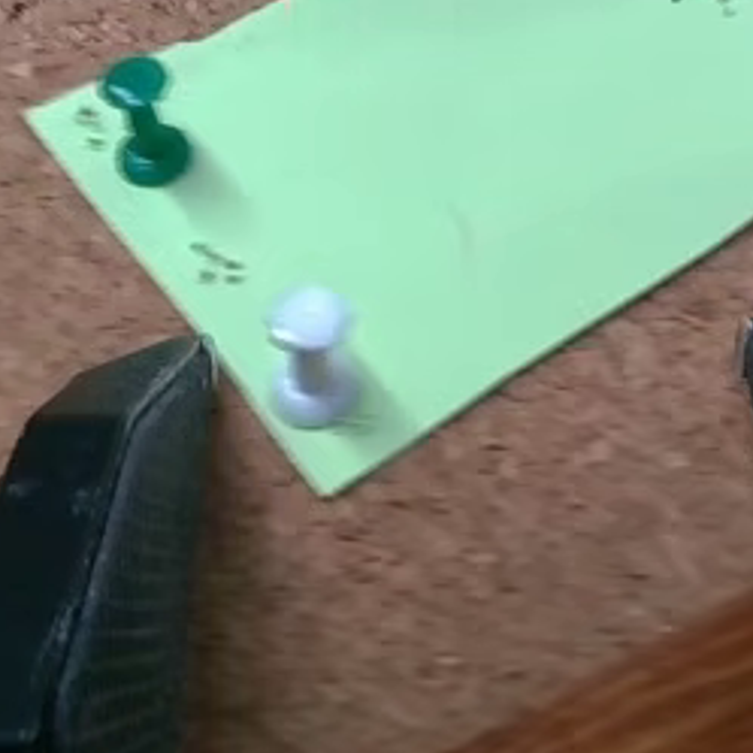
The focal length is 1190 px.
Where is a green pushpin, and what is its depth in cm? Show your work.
Pixel: (155, 152)
Endpoints: (130, 59), (161, 186)
Size in pixels = √((161 - 130)² + (186 - 59)²) = 131 px
Actual size ≈ 1.3 cm
Distance from the camera = focal length · actual size / size in pixels = 1190 · 1.3 / 131 = 11.8 cm
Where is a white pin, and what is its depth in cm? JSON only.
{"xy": [316, 388], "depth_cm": 10.3}
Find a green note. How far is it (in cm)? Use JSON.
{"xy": [485, 131], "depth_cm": 12.6}
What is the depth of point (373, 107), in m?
0.128
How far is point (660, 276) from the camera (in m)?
0.116
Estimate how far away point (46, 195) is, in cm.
12.0
